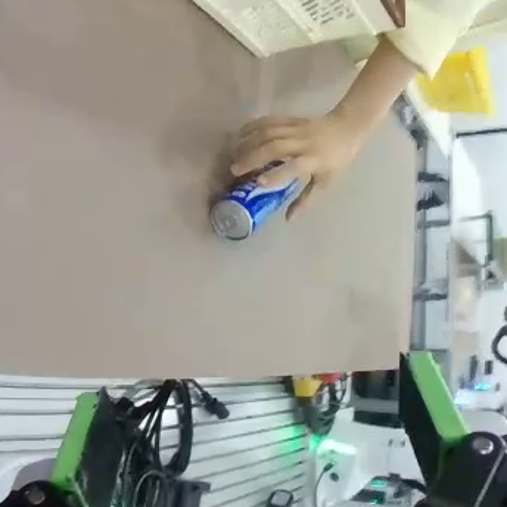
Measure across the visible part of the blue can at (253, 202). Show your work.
Real span ≈ 4.7 cm
Edge pixels: (238, 186), (267, 218)
Span in the image = sqrt((267 - 238)^2 + (218 - 186)^2) = 43 px
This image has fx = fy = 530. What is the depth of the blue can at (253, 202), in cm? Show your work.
Depth = focal length * real span / span in the image = 530 * 4.7 / 43 = 57.9 cm
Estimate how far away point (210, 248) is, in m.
0.588
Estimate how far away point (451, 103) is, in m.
1.415
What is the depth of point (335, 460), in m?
1.022
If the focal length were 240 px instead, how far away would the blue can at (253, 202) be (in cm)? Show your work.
Depth = focal length * real span / span in the image = 240 * 4.7 / 43 = 26.2 cm
